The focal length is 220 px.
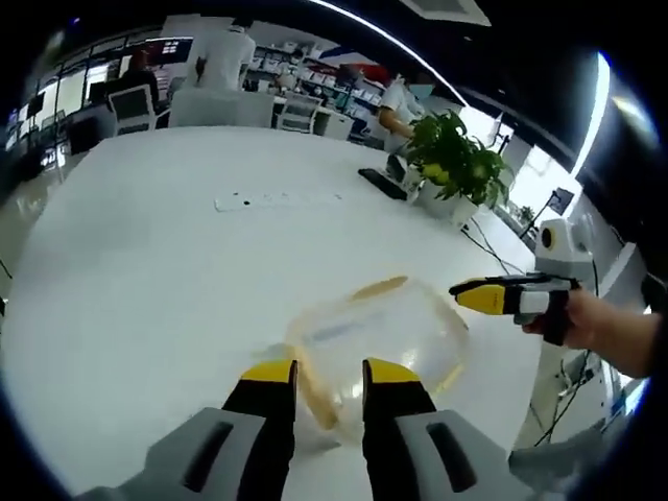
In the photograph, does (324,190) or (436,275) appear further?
(324,190)

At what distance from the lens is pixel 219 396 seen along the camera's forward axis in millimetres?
146

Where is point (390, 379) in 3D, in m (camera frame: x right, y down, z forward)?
(0.026, 0.051, 0.081)

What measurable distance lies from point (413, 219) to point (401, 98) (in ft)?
3.94

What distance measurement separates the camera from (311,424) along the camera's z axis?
0.16 m

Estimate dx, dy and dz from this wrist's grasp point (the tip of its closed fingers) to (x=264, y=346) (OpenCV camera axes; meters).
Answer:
(-0.062, 0.036, 0.075)

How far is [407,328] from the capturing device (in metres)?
0.28

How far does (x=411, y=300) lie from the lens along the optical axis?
31.8 centimetres

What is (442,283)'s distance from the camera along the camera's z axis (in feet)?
1.25

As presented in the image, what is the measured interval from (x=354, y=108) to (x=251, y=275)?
195.24 inches

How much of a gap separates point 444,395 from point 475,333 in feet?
0.51

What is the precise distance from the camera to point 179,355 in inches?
6.14

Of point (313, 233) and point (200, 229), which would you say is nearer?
point (200, 229)

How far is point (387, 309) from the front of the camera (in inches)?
11.36

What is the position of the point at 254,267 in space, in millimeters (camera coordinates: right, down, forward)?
(-95, 12, 265)

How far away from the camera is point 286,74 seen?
9.330 feet

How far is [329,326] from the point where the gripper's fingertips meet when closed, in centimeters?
12.0

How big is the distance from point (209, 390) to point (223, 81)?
2357 mm

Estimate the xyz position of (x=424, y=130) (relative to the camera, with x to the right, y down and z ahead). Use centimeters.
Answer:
(28.2, -38.2, 53.8)

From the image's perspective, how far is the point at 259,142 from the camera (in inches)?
24.85

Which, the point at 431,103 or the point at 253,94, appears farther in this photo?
the point at 431,103

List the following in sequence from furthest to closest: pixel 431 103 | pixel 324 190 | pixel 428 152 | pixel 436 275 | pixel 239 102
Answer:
1. pixel 431 103
2. pixel 239 102
3. pixel 428 152
4. pixel 324 190
5. pixel 436 275

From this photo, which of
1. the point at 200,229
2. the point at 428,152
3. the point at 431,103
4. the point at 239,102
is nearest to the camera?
the point at 200,229

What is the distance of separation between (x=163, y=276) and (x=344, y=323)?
0.738ft

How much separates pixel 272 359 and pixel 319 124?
326.4 cm

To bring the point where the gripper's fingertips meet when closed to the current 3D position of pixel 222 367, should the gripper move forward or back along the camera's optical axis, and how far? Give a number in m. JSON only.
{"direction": "forward", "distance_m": 0.043}

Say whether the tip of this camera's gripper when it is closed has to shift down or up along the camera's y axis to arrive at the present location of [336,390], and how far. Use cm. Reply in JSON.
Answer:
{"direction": "down", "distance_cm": 7.8}
